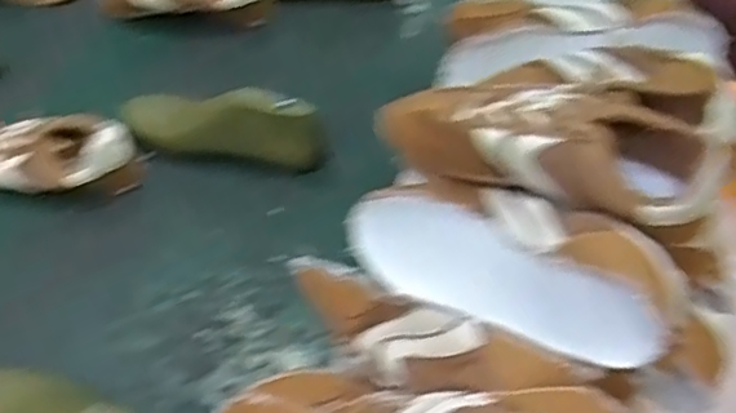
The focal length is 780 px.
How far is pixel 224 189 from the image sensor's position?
2.698 ft

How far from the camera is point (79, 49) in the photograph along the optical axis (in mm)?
982

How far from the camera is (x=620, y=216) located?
0.475 meters

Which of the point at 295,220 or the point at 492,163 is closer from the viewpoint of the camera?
the point at 492,163

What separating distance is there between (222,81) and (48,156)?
255 millimetres

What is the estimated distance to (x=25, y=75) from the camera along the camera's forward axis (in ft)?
3.153

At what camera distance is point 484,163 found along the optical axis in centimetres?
50.6

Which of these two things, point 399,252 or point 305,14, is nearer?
point 399,252

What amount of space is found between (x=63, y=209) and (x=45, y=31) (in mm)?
289

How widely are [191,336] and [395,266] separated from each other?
249 mm

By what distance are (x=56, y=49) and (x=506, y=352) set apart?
752mm

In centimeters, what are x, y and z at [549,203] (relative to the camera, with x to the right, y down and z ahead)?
(11.5, -0.2, 49.3)

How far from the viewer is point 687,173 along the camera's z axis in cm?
50.5

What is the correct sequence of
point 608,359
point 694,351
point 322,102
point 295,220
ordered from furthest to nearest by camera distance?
point 322,102 > point 295,220 > point 694,351 > point 608,359

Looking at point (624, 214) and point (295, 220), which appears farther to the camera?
point (295, 220)

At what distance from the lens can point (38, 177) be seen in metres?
0.801

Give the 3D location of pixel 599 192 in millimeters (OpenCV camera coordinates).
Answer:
(143, -8, 478)

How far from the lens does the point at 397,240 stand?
553mm

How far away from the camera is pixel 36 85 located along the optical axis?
0.956 m

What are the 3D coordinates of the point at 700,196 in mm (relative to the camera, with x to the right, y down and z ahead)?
(215, -6, 503)

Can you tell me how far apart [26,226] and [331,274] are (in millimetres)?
449

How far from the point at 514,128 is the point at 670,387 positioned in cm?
21.9

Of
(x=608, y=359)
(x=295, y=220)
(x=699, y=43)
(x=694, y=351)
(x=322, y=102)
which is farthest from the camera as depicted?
(x=322, y=102)
